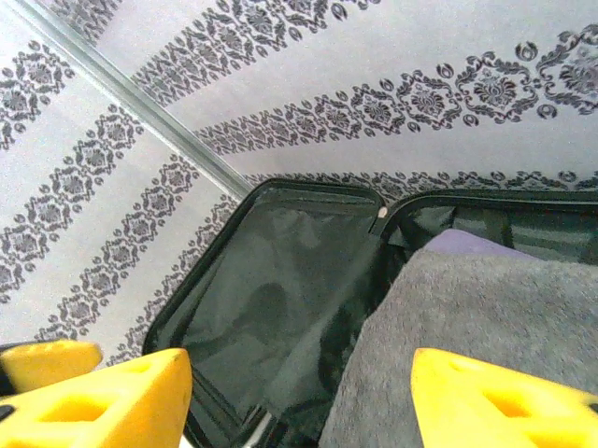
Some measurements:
From where this photo was taken, how far away is the grey cloth at (495,308)? [inches]
Answer:
about 10 inches
From where this photo was taken, how far away is the point at (135,148)? [inches]
Answer:
about 27 inches
From where this photo was taken, how far away is the point at (471,226)? [inches]
Answer:
about 15 inches
From where this photo was taken, how far away is the point at (217,126)? [inches]
Answer:
about 24 inches
From where this photo was taken, how far away is the point at (591,159)? [inches]
Answer:
about 11 inches
